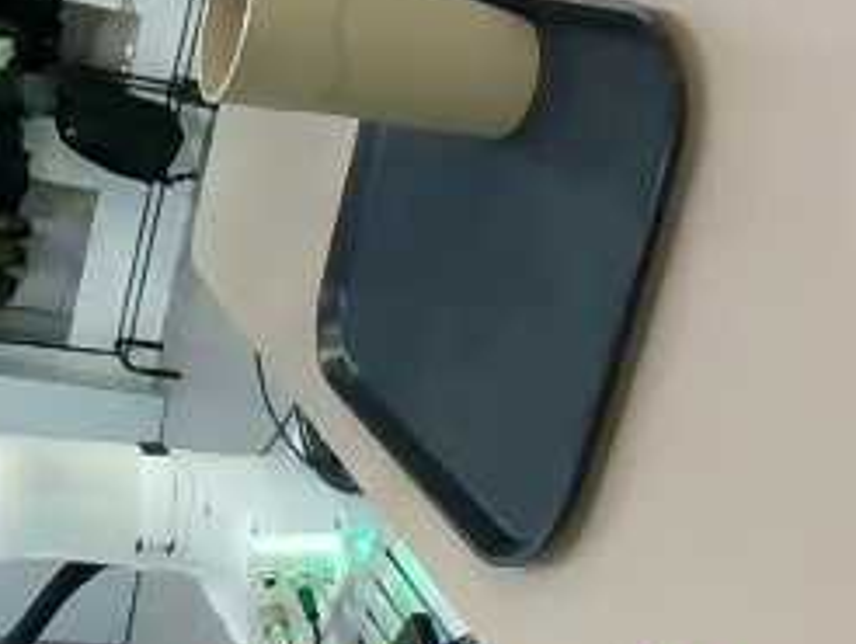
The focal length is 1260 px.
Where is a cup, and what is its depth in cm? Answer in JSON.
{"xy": [311, 29], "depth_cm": 56.7}
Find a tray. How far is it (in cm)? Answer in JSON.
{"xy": [481, 304], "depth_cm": 64.6}
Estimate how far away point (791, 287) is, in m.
0.42
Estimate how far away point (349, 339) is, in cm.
80.9
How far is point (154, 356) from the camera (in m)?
4.69
